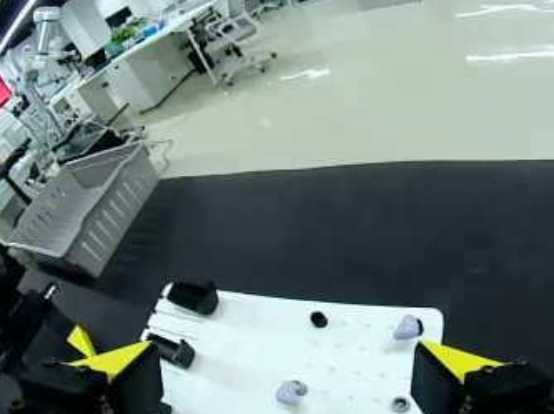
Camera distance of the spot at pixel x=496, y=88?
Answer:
Approximately 1.6m
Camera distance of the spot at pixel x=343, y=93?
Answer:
Approximately 2.2m
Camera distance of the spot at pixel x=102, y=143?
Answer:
Approximately 2.0m
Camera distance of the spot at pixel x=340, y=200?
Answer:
Approximately 0.4m
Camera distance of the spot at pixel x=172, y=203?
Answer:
Approximately 0.5m
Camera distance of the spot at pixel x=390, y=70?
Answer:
Approximately 2.2m
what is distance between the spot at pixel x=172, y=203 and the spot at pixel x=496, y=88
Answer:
Approximately 1.9m
